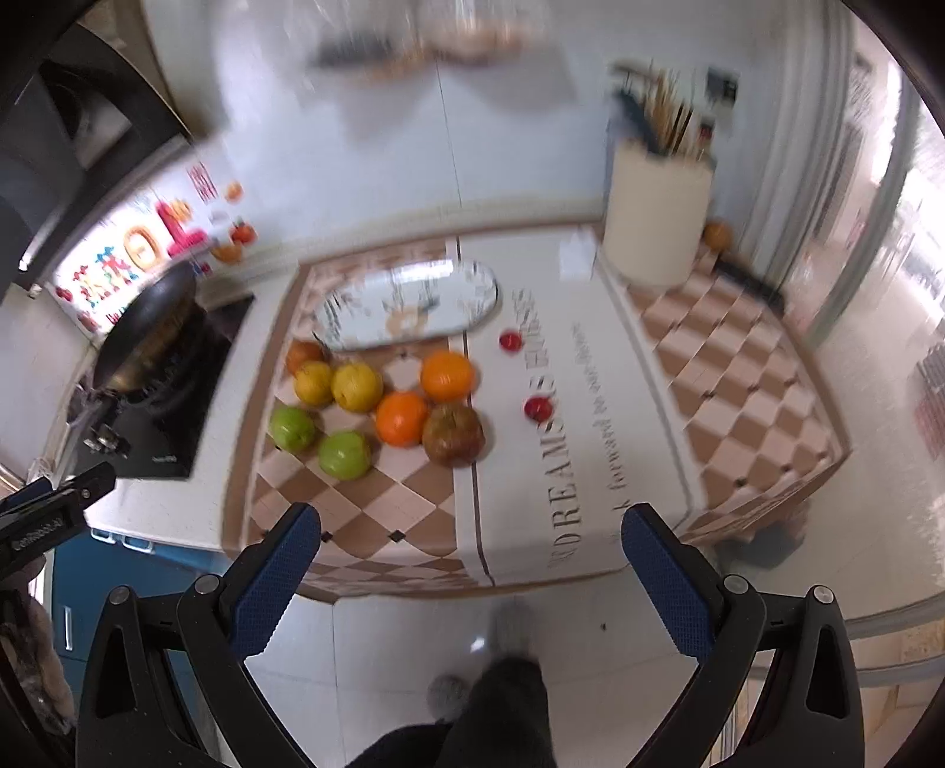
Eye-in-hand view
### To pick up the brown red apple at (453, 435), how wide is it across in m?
0.061

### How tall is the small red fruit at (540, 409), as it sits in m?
0.020

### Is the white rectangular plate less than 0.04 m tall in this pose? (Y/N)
Y

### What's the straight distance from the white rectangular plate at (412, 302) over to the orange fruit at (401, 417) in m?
0.223

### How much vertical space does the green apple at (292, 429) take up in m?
0.045

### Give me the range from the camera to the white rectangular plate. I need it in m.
0.527

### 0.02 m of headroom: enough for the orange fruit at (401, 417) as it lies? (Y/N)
N

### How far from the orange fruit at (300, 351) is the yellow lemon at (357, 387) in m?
0.117

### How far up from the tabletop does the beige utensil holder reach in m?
0.200

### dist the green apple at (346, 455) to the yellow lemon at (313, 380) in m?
0.114

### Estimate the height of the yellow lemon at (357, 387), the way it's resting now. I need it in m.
0.052

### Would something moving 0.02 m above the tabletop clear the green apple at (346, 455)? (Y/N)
N

